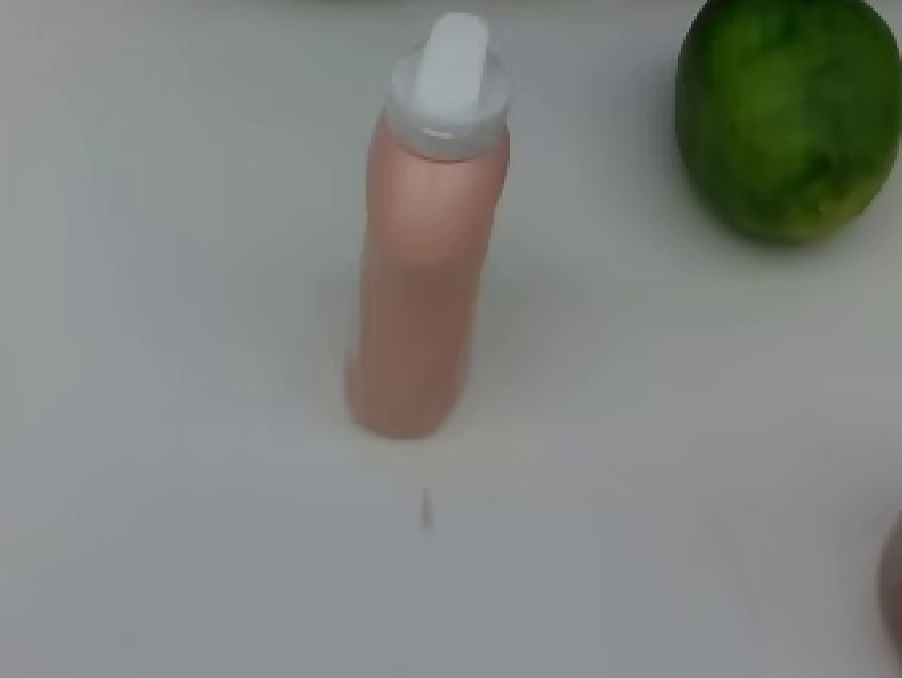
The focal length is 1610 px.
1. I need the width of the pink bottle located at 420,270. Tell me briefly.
About 29 millimetres, judging by the image.
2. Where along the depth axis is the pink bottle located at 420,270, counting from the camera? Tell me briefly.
367 millimetres.
